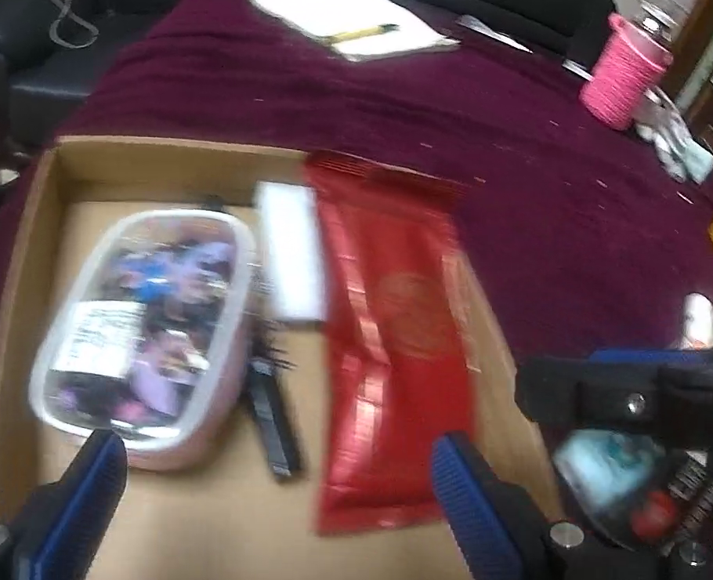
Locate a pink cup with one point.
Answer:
[623, 71]

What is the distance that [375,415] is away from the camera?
0.182 m

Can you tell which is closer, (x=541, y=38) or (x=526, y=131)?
(x=526, y=131)

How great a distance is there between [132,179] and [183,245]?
0.082 meters

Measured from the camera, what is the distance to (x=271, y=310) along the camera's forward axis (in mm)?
221

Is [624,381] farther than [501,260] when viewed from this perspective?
No

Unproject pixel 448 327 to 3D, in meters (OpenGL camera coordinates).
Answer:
(0.042, -0.017, -0.216)

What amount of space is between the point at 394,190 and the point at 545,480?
0.159 metres

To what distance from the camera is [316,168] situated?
23.1 centimetres

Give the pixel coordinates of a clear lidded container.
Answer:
[145,327]

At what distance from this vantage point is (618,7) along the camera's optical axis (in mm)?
1457

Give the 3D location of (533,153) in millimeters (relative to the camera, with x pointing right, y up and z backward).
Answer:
(178, 134, -441)

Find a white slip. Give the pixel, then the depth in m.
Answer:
[292,255], 0.237 m

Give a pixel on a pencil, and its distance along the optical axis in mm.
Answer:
(361, 34), 475 mm

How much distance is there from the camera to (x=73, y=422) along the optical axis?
136mm

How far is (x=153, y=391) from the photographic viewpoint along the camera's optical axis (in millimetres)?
146

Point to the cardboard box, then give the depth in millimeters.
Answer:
(23, 263), 156 millimeters

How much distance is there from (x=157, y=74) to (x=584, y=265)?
1.202 feet

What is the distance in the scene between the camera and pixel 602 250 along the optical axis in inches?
14.94

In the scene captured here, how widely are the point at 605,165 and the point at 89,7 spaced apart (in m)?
1.332

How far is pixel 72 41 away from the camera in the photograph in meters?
0.942

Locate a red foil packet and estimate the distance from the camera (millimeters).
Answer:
[392, 357], 193 millimeters

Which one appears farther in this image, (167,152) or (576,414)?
(167,152)
